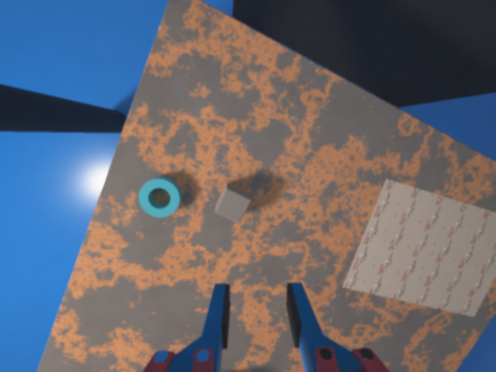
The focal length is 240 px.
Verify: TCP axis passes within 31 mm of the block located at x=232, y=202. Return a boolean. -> False
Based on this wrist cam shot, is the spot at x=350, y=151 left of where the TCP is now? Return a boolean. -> False
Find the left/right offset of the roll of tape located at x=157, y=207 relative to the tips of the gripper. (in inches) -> 5.5 in left
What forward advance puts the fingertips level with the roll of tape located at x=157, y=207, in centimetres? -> About 23.2 cm
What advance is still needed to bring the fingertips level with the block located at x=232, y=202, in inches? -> About 8.6 in
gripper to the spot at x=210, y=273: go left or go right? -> Left
